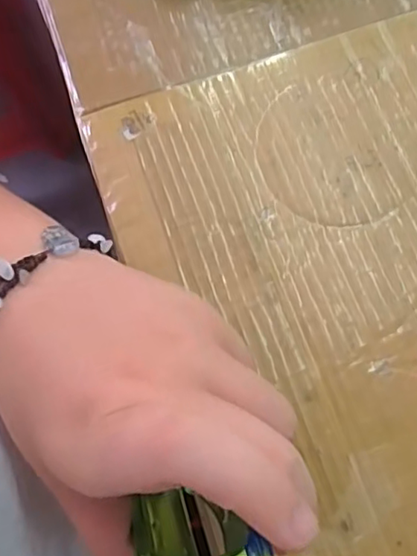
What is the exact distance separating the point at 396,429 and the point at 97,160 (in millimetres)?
204

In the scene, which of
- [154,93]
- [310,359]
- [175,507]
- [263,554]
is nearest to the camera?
[263,554]

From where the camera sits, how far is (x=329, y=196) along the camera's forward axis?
299 mm

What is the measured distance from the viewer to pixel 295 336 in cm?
28.3

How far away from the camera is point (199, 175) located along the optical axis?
30.5 centimetres

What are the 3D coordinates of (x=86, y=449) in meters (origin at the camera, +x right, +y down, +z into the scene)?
(-0.036, 0.050, 0.180)

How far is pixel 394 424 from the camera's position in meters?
0.272

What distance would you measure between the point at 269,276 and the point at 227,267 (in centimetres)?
2.2

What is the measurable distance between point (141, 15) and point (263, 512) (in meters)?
0.286

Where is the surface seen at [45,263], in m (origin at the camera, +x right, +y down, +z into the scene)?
(-0.062, -0.006, 0.229)

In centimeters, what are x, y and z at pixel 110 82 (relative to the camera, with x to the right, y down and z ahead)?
(-5.5, -11.1, 32.4)

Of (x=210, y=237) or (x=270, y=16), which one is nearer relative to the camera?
(x=210, y=237)

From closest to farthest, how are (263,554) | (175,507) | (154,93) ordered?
1. (263,554)
2. (175,507)
3. (154,93)

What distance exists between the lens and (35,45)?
34.24 inches

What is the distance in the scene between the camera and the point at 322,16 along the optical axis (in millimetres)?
326

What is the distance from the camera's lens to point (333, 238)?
0.967 feet

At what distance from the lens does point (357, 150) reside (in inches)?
11.99

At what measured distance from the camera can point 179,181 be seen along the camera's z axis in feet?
1.003

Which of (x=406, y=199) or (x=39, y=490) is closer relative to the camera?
(x=39, y=490)

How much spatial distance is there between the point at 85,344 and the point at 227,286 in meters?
0.104

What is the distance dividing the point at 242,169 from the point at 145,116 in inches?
2.45

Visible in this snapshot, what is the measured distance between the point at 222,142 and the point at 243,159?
1.5 centimetres

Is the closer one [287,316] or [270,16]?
[287,316]
